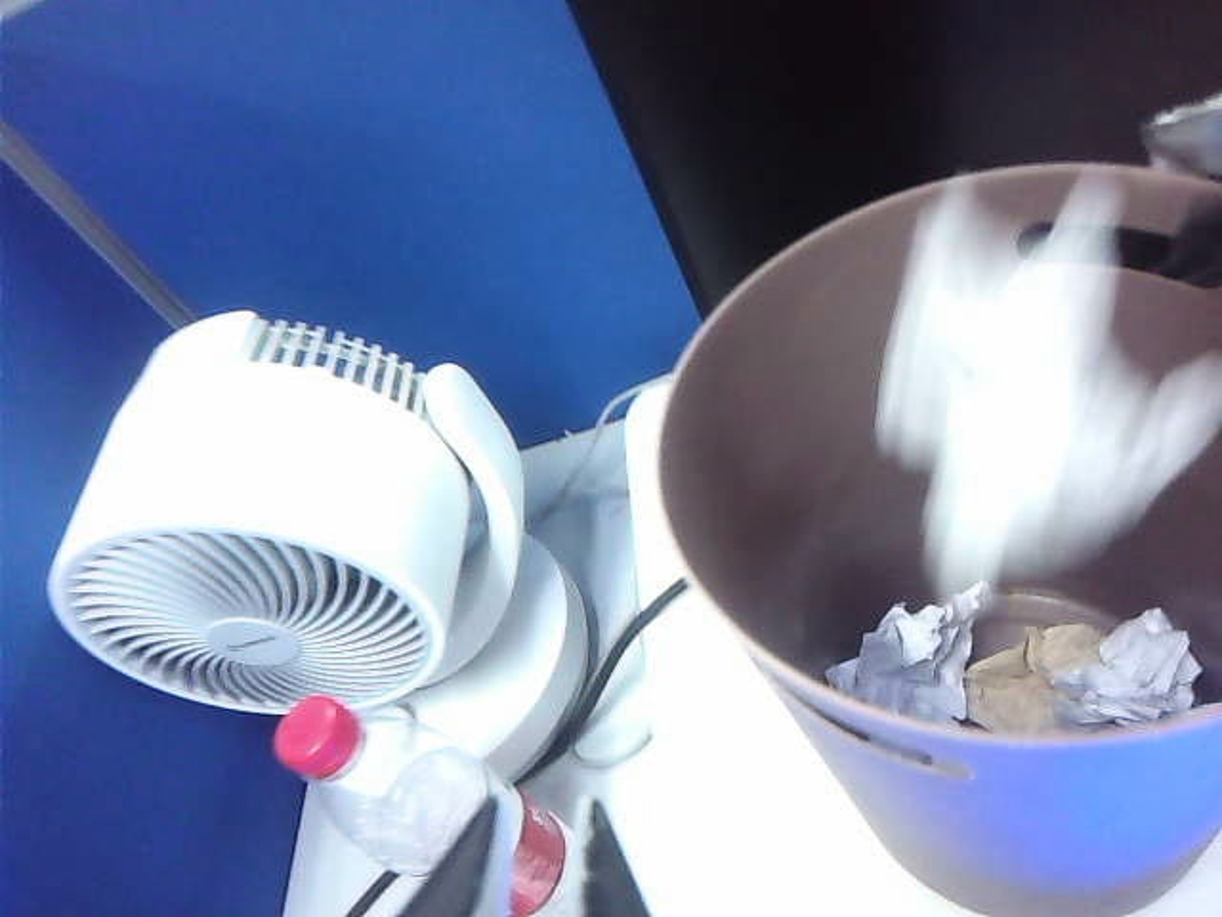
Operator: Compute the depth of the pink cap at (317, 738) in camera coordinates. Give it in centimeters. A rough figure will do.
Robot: 37 cm
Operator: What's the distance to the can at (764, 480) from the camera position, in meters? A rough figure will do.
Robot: 0.35 m
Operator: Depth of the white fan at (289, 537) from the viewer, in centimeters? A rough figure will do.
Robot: 41 cm
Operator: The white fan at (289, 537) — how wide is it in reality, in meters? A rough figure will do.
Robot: 0.24 m
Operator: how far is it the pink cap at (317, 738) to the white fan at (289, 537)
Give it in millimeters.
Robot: 93 mm
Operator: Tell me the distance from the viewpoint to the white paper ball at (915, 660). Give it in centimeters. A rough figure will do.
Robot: 40 cm
